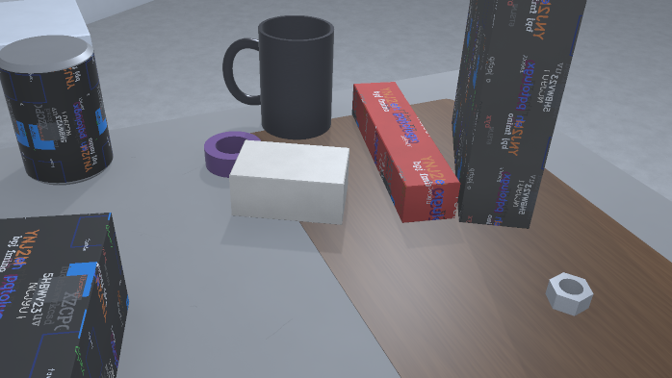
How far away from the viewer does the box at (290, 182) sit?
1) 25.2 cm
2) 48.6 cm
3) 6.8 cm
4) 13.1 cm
2)
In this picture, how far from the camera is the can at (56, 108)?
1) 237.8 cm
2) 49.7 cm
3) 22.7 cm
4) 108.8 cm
2)
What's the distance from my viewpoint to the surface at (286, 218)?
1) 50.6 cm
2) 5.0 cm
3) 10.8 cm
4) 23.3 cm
1)
